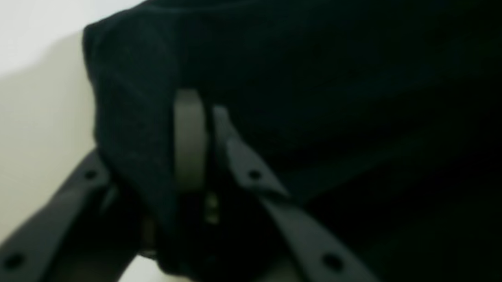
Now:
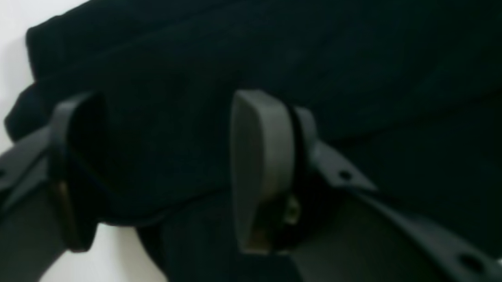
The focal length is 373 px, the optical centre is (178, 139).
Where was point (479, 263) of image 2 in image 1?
on the gripper
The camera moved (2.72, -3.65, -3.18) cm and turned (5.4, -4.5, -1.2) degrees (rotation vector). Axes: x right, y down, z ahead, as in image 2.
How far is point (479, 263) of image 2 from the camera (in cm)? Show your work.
Same point in image 1: it moves with the camera, so can't triangulate
Estimated depth: about 5.7 cm
